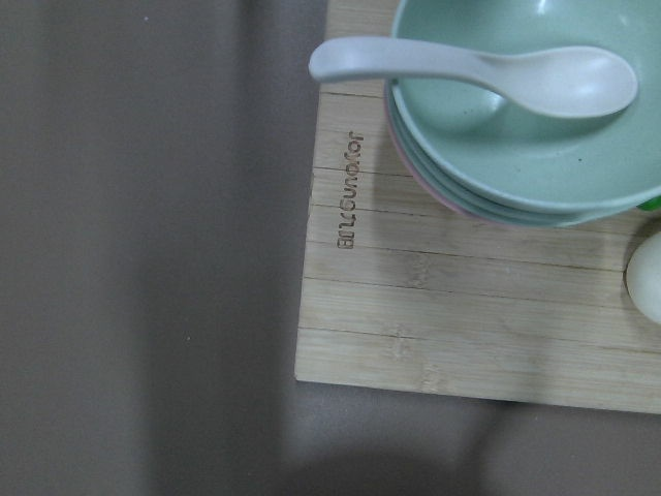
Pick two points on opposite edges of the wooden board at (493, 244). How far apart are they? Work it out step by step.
Physical span ≈ 19.4 cm
Edge pixels: (308, 228), (628, 257)
Apparent span = √((628 - 308)² + (257 - 228)²) = 321 px
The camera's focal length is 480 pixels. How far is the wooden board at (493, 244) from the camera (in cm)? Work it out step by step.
Depth = focal length · physical span / apparent span = 480 · 19.4 / 321 = 29.0 cm
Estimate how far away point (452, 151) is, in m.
0.220
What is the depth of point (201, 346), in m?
0.306
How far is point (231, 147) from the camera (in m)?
0.300
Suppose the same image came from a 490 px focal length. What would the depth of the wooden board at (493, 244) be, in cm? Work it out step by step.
Depth = focal length · physical span / apparent span = 490 · 19.4 / 321 = 29.6 cm
